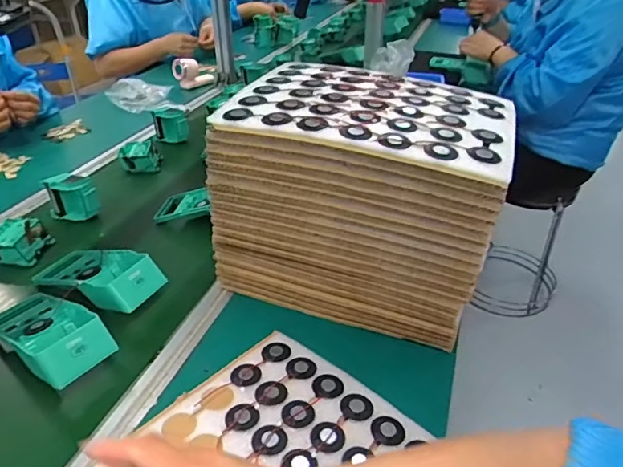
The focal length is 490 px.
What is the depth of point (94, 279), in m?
0.654
